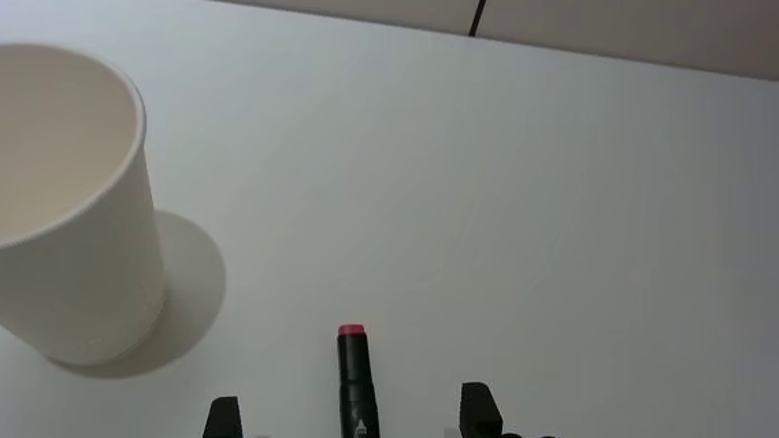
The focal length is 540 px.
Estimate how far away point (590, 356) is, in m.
0.261
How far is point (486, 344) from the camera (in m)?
0.262
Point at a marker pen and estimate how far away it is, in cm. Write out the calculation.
Position in the image: (358, 393)
Endpoints: (341, 423), (378, 420)
Size in the image = sqrt((378 - 341)**2 + (423 - 420)**2) = 37 px
Real size ~ 1.5 cm
Depth = focal length * real size / size in the image = 540 * 1.5 / 37 = 21.9 cm
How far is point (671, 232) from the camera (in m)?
0.294
